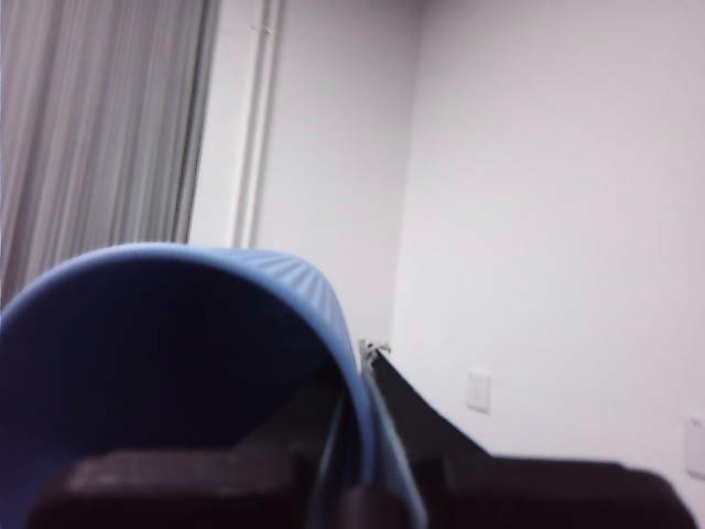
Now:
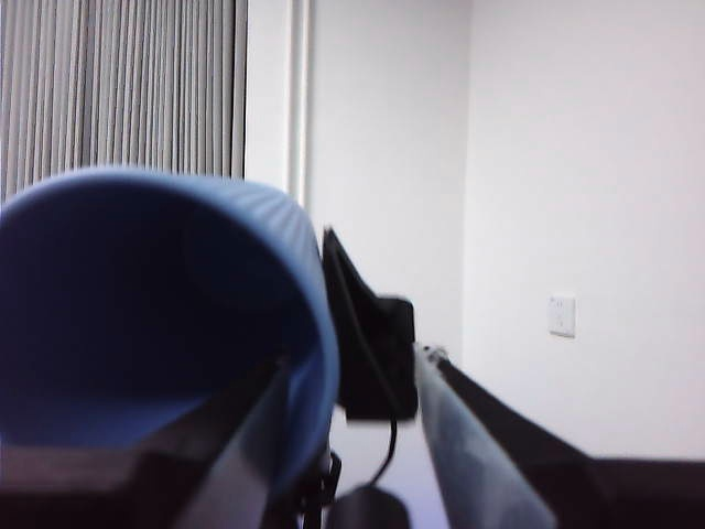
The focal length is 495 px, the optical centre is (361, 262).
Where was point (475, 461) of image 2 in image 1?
on the gripper
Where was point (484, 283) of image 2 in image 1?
[409, 355]
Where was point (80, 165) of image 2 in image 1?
[21, 214]
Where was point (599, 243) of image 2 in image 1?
[512, 328]
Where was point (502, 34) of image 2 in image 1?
[436, 137]
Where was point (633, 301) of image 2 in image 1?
[540, 382]
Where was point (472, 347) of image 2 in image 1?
hidden
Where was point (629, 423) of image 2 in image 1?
hidden
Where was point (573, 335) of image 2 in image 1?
[487, 410]
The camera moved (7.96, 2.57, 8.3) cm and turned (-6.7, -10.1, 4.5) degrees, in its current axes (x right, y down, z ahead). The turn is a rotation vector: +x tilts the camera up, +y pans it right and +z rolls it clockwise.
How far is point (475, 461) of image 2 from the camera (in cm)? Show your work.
Same point in image 1: it moves with the camera, so can't triangulate
Estimated depth ≈ 7.9 cm
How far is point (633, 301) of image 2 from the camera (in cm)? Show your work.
Same point in image 1: (540, 382)
Lens distortion: small
With the camera's turn undone = (540, 382) rotated by (6.7, 10.1, -4.5) degrees = (649, 311)
Disparity in x = 649 - 633 = 16 px
Pixels from centre = 649 - 361 = 288 px
Depth = (focal length × move right - pixels from centre × move ahead) / disparity = (495 × 7.96 - 288 × 8.3) / 16 = (3940.2 - 2390.4) / 16 = 1549.8 / 16 = 96.9 cm
